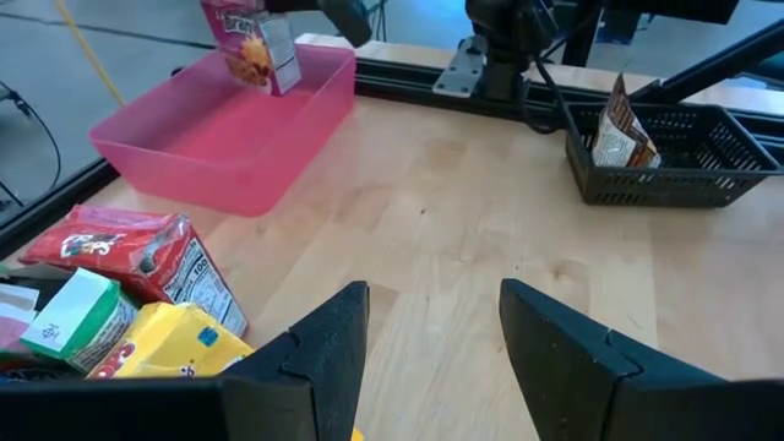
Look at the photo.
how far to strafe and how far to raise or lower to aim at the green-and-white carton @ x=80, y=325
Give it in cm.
left: 14.0 centimetres, down: 3.9 centimetres

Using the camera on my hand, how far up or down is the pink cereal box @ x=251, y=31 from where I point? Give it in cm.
up: 10.8 centimetres

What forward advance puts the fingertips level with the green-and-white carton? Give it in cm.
approx. 4.0 centimetres

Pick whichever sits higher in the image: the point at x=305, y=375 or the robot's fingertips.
the robot's fingertips

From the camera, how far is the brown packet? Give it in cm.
approx. 34.8 centimetres

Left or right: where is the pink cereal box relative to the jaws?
left

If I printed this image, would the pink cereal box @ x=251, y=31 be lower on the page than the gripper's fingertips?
no

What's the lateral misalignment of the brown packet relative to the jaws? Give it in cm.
right: 18.9 centimetres

